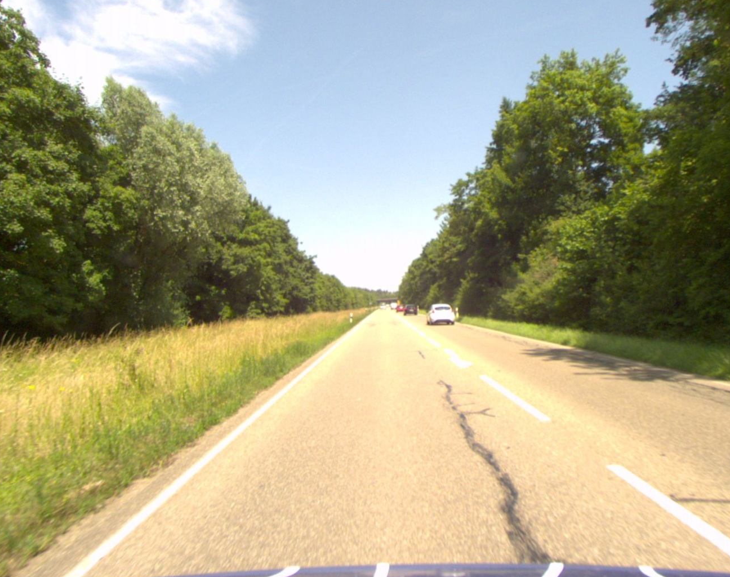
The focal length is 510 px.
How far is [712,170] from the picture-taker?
1266 cm

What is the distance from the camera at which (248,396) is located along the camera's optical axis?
29.9 ft

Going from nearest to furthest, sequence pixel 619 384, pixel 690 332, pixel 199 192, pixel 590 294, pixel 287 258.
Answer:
pixel 619 384
pixel 690 332
pixel 590 294
pixel 199 192
pixel 287 258

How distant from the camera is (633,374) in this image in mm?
10626

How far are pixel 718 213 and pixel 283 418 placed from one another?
13935 mm

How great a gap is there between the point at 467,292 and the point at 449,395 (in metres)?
56.5

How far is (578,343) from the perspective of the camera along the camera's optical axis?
53.3 feet

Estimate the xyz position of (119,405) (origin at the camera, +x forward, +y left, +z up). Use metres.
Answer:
(8.07, 3.79, -1.83)

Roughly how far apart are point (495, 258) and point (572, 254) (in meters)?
23.6

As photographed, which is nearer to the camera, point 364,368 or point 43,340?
point 364,368

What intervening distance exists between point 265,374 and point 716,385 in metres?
8.71

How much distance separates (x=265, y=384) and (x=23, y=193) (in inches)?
516

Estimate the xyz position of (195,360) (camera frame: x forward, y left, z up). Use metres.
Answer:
(11.91, 3.86, -1.67)

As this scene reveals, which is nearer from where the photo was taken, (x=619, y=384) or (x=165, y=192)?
(x=619, y=384)

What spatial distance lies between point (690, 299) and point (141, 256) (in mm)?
29408

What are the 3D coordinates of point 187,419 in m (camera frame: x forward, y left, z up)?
(7.53, 2.57, -1.92)

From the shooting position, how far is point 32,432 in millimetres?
5845

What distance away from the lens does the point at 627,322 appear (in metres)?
19.4

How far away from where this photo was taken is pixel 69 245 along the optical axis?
20862mm

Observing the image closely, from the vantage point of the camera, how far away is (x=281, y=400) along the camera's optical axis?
361 inches

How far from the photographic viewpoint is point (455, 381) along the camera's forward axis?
34.4ft

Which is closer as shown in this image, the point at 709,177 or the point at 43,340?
the point at 709,177

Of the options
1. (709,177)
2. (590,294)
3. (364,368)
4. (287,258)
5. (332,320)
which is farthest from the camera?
(287,258)
